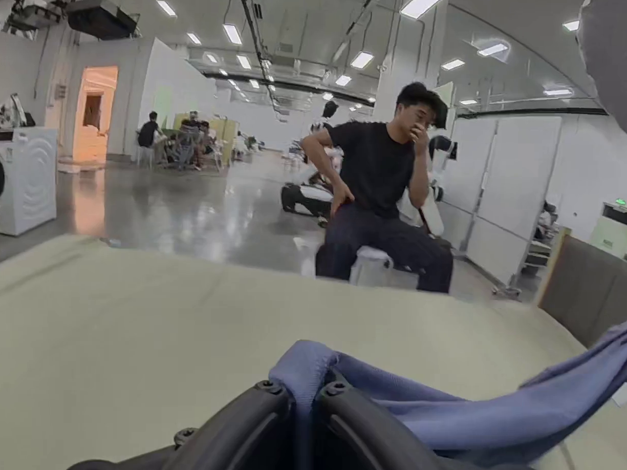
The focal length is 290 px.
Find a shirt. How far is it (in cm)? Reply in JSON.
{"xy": [379, 167], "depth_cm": 132.1}
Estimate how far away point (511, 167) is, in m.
2.57
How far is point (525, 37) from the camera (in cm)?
445.3
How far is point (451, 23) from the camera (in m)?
4.91
